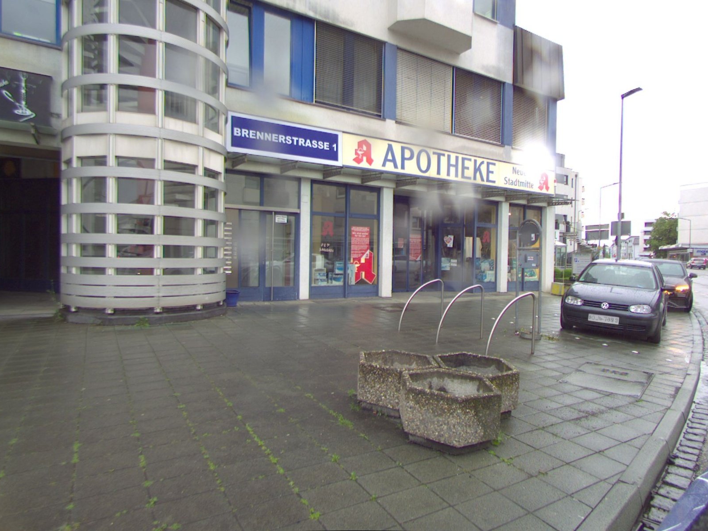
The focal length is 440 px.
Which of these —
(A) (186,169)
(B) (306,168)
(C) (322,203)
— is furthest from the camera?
(C) (322,203)

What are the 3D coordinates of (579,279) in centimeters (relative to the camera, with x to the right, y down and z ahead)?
(466, 29, 900)

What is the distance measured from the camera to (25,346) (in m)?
5.75

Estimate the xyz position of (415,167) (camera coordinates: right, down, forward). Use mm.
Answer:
(1794, -2720, 12652)

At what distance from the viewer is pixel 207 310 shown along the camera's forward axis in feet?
26.4

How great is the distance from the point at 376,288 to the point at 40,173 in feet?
32.4

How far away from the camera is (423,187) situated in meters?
13.0

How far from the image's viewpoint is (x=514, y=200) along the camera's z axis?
15.2m

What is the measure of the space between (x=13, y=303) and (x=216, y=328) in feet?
18.6

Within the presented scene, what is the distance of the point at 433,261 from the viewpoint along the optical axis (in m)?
15.4

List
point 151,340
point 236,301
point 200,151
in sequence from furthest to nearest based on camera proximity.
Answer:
point 236,301, point 200,151, point 151,340

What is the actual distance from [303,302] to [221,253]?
2.24 metres

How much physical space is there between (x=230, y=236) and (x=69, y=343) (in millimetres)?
4812

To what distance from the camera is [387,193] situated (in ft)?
40.8

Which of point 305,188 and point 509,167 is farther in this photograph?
point 509,167

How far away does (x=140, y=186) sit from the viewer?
8427mm

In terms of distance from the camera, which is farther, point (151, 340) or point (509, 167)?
point (509, 167)

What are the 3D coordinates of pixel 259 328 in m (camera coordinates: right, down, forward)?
(-1.58, 1.00, 7.38)

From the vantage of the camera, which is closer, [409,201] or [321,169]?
[321,169]

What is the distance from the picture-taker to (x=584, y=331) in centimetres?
831

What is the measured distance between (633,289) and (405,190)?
23.6ft

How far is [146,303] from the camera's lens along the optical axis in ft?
24.3

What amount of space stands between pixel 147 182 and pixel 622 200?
18362 mm
